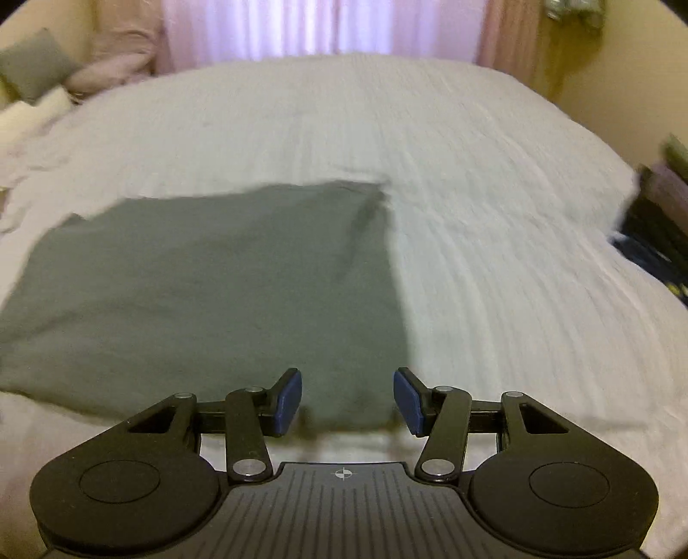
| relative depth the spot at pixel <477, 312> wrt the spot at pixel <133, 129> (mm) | -290 |
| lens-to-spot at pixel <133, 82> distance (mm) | 1111 |
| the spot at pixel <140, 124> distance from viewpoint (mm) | 577 |
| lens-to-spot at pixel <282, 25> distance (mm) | 1151 |
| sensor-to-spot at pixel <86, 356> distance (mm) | 214 |
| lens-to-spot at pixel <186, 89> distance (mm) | 747 |
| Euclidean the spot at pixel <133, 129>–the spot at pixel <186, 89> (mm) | 302 |
